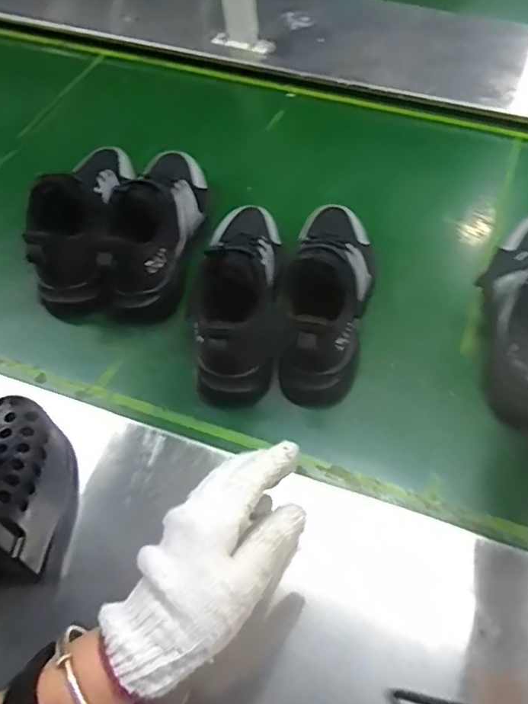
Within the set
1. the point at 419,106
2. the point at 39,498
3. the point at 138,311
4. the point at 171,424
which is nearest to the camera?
the point at 39,498

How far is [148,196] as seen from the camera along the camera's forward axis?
1.787 ft

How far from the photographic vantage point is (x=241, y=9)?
2.509 ft

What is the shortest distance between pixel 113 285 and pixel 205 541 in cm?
33.8

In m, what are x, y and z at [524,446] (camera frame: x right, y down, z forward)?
(0.254, 0.091, 0.516)

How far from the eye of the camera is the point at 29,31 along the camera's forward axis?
932 mm

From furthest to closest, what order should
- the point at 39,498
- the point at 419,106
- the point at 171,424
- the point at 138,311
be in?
the point at 419,106, the point at 138,311, the point at 171,424, the point at 39,498

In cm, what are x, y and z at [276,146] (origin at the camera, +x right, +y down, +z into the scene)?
(1.9, -29.9, 77.7)

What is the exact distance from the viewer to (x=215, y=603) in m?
0.33

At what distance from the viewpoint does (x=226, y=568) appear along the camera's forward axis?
33.4cm

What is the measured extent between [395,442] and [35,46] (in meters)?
0.84

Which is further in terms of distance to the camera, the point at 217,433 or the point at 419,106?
the point at 419,106

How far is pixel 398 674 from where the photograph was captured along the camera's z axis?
58.3cm

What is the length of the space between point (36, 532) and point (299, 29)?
784 mm

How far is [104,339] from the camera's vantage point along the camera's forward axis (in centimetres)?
60.9

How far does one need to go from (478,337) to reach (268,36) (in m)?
0.59

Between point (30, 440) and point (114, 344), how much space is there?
162 millimetres

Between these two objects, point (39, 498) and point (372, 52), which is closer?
point (39, 498)

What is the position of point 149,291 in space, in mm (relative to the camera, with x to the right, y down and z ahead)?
(-118, -65, 590)

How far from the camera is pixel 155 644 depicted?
0.32 metres

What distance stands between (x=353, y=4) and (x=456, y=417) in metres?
0.68

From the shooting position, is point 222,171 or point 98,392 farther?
point 222,171

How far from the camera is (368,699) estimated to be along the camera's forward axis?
0.58m
